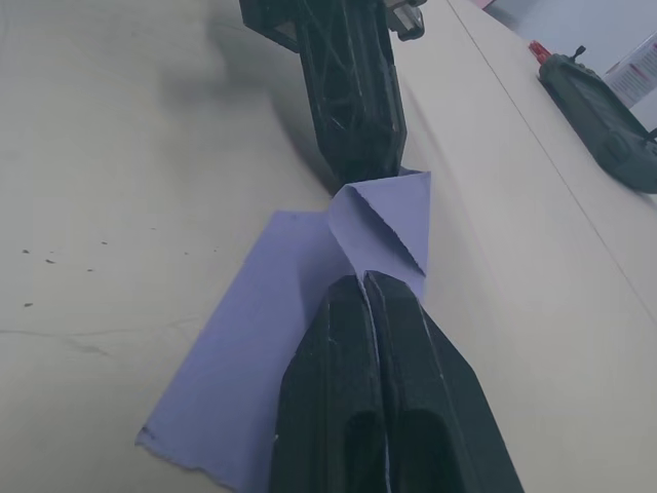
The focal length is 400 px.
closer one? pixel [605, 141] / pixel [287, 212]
Pixel [287, 212].
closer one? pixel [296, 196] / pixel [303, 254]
Pixel [303, 254].
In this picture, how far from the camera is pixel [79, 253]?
9.2 cm.
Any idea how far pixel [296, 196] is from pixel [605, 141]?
39.8 cm.
